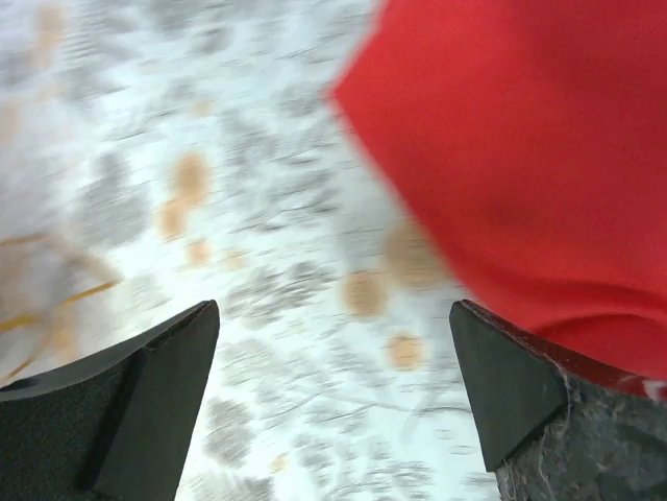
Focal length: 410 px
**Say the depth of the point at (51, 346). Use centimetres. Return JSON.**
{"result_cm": 48.0}

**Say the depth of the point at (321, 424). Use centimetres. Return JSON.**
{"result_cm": 26.5}

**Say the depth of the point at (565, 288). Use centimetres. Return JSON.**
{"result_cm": 15.6}

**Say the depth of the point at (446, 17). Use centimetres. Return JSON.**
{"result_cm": 16.2}

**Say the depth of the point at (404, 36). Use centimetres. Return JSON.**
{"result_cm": 17.3}

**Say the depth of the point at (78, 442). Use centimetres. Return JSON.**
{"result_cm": 6.9}

